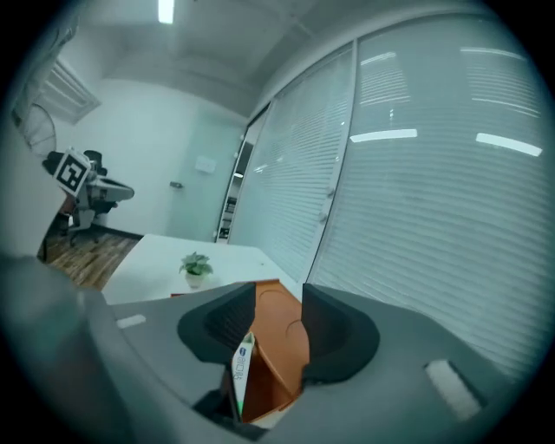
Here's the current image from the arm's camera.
Q: depth of pixel column 165, row 204
A: roughly 1.546 meters
Q: Depth ordering question: pixel column 330, row 131 in front of pixel column 168, row 170 relative to the camera?
A: yes
Q: Of pixel column 362, row 140 and pixel column 252, row 241, is the latter farther from the camera?
A: yes
Q: Checking: how far is pixel column 221, row 230 from my camera right now?
A: roughly 2.199 meters
Q: Where along the depth axis is pixel column 381, row 179, counting from the camera?
A: roughly 0.316 meters
